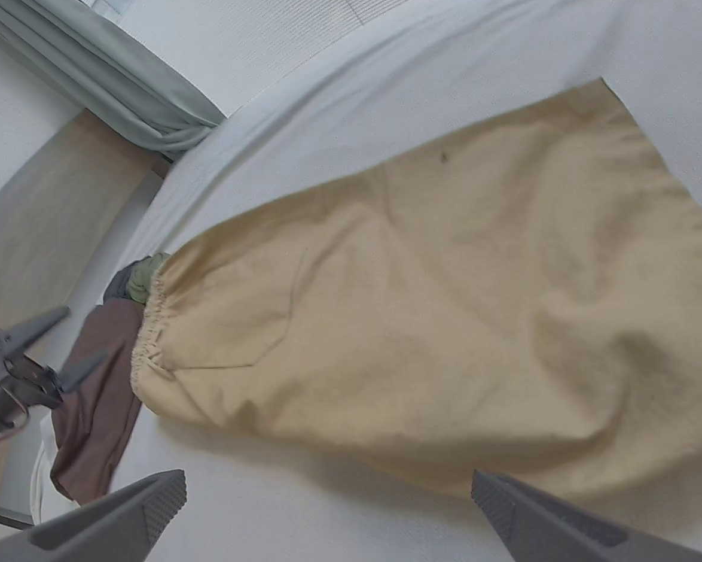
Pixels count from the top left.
[INFO] nearer item, the surface at <258, 535> vs the surface at <190, 443>: The surface at <258, 535>.
[INFO] distance from camera to the surface at <321, 371>: 6in.
[INFO] depth at the surface at <208, 218>: 20in.
